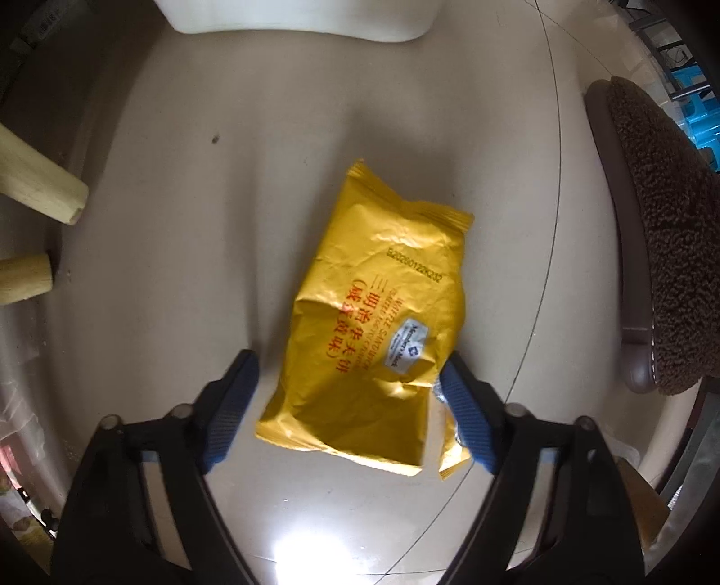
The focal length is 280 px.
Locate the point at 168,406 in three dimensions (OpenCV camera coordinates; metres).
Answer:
(-0.087, 0.060, 0.105)

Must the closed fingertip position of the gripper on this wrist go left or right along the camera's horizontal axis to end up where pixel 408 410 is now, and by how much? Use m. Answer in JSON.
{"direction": "right", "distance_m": 0.023}

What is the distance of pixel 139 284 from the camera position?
102 mm

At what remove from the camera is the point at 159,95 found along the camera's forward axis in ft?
0.325

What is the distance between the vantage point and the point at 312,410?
3.49 inches

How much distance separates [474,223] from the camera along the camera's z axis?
0.117 meters

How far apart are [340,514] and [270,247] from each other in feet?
0.485

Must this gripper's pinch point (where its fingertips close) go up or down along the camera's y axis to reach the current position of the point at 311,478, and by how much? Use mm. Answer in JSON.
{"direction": "down", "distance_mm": 63}

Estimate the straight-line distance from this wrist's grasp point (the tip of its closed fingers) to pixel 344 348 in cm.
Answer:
3.8

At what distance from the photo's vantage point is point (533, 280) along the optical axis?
12.3 centimetres

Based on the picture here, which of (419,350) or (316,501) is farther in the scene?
(316,501)

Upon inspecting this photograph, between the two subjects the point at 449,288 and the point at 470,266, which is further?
the point at 470,266

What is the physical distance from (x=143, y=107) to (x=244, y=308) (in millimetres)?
129

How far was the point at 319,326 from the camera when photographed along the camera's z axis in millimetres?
96

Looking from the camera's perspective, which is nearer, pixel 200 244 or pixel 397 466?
pixel 397 466

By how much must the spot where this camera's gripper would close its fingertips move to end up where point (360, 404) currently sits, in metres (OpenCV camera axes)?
(0.005, 0.008, -0.040)

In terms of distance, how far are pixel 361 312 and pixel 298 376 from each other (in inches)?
1.25

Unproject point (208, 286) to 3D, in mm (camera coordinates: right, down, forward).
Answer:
(-58, 1, 106)

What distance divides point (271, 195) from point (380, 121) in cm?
6.0

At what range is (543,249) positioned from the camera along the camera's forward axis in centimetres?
12.3

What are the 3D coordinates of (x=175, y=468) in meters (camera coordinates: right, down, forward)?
(-0.037, 0.040, 0.041)

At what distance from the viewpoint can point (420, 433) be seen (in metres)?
0.090

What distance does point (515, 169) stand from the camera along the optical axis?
120 millimetres

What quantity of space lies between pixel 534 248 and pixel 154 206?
191mm

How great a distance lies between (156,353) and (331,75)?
0.157 m
